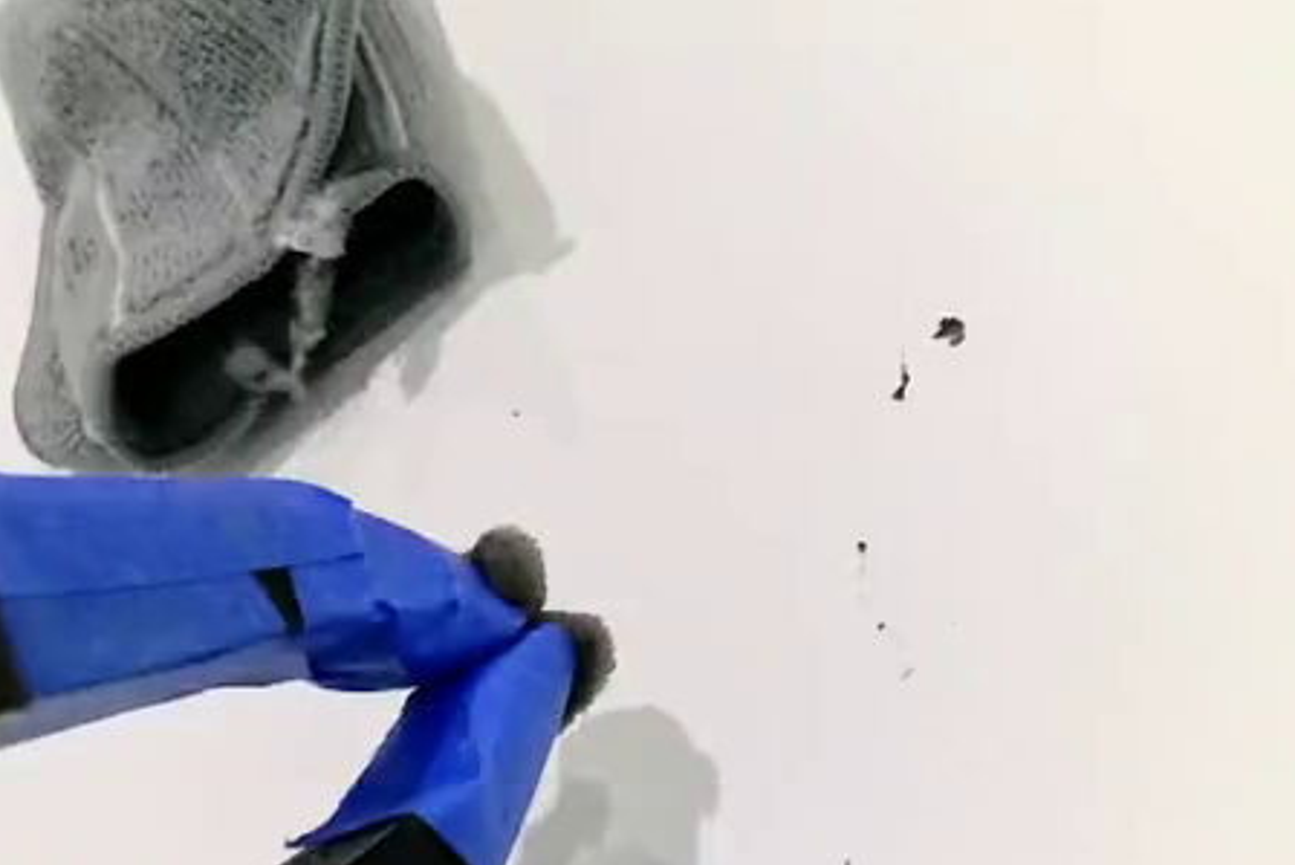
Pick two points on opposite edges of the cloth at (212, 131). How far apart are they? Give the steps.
Real size ≈ 7.0 cm
Opposite edges: (20, 145), (455, 115)
Size in the image = sqrt((455 - 20)^2 + (145 - 115)^2) = 436 px
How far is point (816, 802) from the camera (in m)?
0.142
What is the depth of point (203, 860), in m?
0.192
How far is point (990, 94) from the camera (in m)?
0.162
